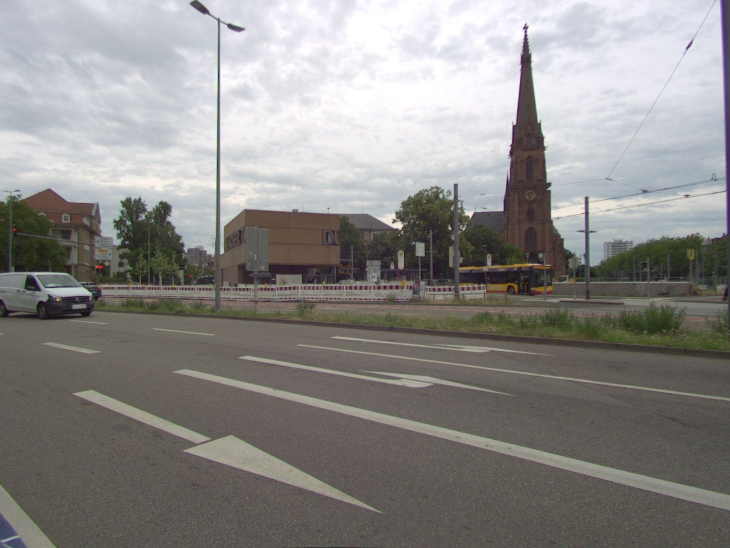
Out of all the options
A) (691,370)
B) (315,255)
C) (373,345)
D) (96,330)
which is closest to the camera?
(691,370)

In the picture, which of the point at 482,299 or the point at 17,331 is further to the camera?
the point at 482,299

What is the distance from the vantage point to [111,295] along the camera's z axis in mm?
42346

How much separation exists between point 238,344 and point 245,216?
102 feet

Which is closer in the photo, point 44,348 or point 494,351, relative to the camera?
point 494,351

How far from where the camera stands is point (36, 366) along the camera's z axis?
774 cm

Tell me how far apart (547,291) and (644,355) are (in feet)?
117

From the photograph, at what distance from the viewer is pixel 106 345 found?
396 inches

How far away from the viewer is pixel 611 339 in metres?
9.11

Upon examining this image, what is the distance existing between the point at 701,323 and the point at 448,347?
6.23 metres

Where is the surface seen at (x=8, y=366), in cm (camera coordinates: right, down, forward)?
(-635, 160, 771)

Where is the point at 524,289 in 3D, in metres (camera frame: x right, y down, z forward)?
(14.55, 1.40, 43.10)

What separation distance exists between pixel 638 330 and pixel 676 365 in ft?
12.0

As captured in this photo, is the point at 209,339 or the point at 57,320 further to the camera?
the point at 57,320

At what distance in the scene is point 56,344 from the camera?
10.5 m

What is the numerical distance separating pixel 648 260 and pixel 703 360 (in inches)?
1457

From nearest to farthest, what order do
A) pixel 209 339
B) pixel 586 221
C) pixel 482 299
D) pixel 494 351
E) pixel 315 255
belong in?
1. pixel 494 351
2. pixel 209 339
3. pixel 482 299
4. pixel 586 221
5. pixel 315 255

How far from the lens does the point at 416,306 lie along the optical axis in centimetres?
2501

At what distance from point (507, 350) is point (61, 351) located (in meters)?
9.19

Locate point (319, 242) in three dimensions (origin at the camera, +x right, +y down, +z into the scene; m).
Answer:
(-4.33, -2.90, 42.41)

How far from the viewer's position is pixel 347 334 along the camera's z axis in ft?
38.0

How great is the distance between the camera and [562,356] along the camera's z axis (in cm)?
813

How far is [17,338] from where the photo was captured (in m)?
11.8
